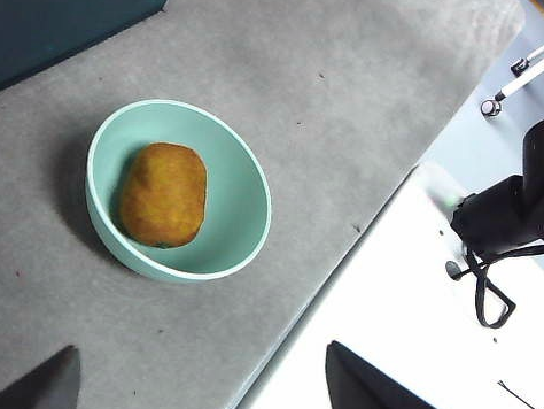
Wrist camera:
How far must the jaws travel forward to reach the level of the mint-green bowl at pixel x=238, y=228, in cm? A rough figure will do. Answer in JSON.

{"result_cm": 22}

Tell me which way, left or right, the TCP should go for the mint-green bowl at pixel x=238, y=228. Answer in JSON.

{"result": "right"}

